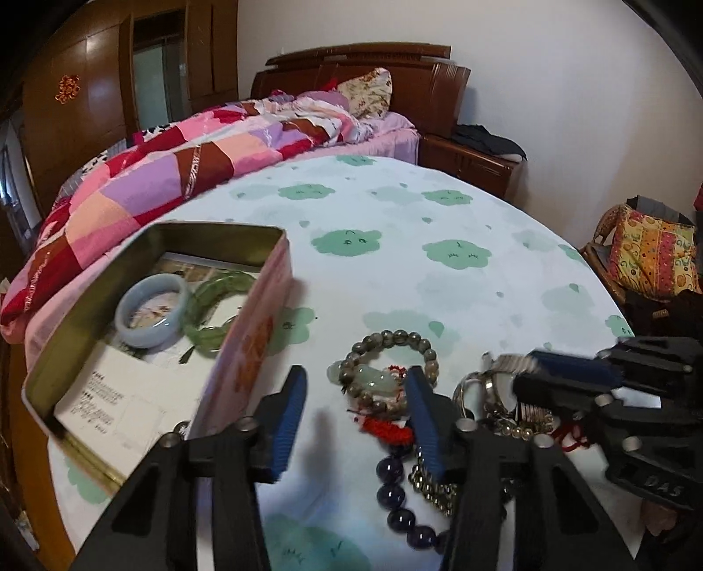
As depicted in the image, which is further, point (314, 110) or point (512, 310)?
point (314, 110)

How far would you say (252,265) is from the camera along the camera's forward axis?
219 mm

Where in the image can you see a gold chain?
[428, 481]

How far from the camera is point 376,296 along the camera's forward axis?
0.20m

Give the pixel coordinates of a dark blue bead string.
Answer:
[395,491]

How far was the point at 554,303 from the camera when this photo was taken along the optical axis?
200 millimetres

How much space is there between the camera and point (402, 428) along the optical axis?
11.9 cm

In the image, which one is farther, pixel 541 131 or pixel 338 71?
pixel 338 71

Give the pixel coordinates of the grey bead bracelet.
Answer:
(395,346)

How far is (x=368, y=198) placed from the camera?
0.31m

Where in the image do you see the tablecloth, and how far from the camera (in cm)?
(439, 211), 29.7 cm

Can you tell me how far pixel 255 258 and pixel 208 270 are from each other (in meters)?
0.05

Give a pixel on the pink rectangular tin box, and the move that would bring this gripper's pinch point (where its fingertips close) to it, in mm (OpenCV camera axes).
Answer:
(259, 325), offset (-55, -22, 21)

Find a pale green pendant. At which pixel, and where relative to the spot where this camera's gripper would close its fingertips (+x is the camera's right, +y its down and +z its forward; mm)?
(374, 375), offset (12, 7, 22)

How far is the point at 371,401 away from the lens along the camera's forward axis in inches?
5.34

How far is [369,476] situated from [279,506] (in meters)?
0.05

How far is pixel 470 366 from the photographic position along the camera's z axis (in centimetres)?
16.2

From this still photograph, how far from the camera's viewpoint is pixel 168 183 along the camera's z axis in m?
0.57

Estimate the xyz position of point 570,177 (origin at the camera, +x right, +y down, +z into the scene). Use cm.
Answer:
(125.8, -73.0, 105.9)

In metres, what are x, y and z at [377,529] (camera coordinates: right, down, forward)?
(0.011, 0.108, 0.095)

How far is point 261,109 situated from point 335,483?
158.4 cm

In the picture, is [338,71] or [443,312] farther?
[338,71]

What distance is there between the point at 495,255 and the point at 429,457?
0.759 ft
